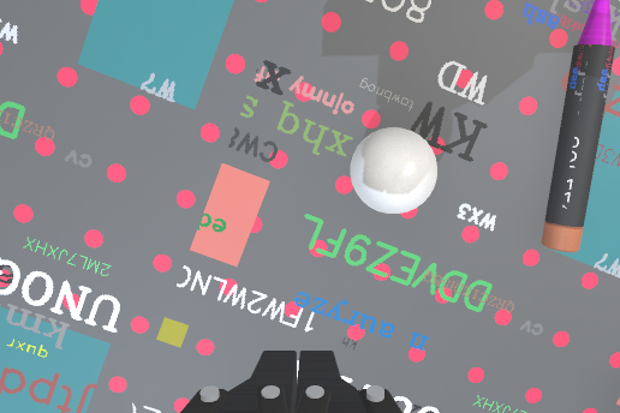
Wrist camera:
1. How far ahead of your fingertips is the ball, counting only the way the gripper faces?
7.8 cm
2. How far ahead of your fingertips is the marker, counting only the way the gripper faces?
10.5 cm
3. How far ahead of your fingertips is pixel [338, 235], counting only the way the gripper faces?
11.3 cm
